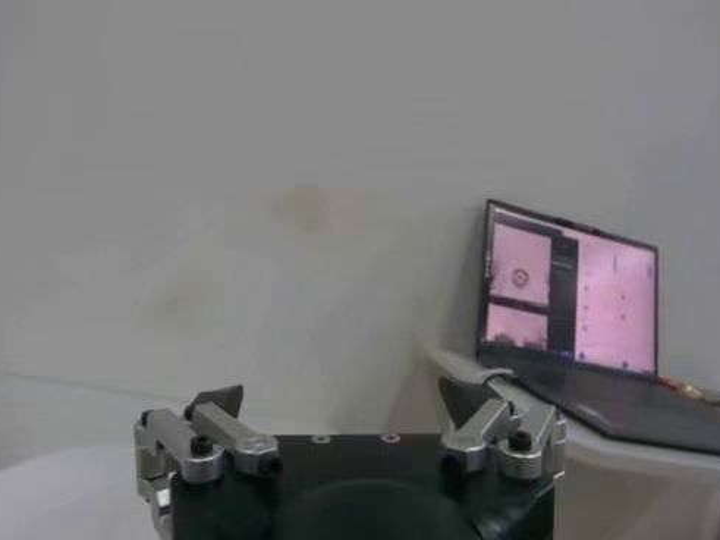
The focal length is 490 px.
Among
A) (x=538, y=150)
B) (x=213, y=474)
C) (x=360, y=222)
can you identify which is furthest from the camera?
(x=538, y=150)

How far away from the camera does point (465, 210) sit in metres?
0.831

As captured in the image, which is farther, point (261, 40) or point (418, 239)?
point (418, 239)

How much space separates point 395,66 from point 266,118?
223mm

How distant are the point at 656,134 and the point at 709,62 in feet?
0.594

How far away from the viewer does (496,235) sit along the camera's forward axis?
0.806 meters

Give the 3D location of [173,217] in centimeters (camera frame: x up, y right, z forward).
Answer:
(7.4, -26.5, 67.2)

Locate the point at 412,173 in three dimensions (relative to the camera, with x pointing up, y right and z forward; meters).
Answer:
(0.154, 0.083, 0.793)

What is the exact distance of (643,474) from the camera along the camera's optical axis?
47.7cm

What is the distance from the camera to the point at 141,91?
2.122 ft

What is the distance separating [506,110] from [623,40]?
276 millimetres

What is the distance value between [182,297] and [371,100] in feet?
1.359

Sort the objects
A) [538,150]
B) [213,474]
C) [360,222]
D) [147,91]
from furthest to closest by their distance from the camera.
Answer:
1. [538,150]
2. [360,222]
3. [147,91]
4. [213,474]

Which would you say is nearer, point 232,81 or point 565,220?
point 232,81

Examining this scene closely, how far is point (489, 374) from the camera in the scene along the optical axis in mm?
631

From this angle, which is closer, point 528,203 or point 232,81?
point 232,81

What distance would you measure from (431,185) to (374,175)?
10.1 centimetres

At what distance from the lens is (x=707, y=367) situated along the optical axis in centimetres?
103.6

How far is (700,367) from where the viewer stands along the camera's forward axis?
3.382 feet

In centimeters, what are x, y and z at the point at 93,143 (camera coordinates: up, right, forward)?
(17.2, -36.2, 63.2)

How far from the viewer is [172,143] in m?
0.664

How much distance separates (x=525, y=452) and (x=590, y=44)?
3.039 ft

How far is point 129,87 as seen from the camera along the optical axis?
64.2 centimetres
